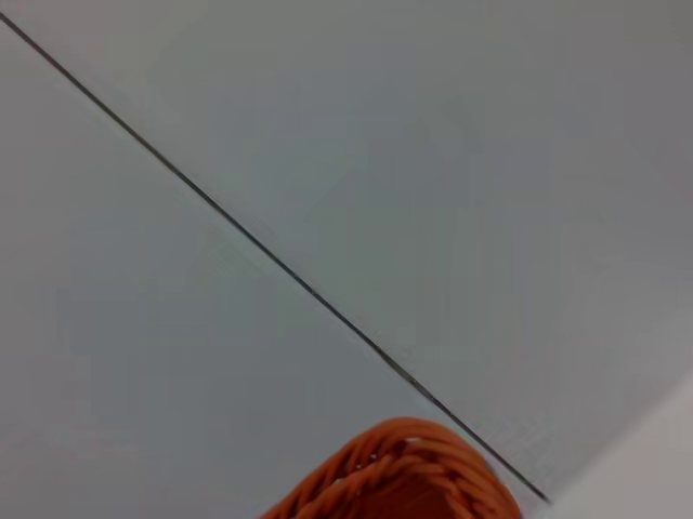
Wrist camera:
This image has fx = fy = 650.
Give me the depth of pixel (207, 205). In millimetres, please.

431 millimetres

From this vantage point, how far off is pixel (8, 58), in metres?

0.404 metres

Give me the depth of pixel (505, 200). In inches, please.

16.9 inches

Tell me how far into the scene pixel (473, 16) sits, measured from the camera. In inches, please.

15.5 inches

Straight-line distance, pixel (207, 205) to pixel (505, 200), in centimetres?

19.5 centimetres

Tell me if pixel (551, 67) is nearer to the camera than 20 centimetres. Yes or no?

No

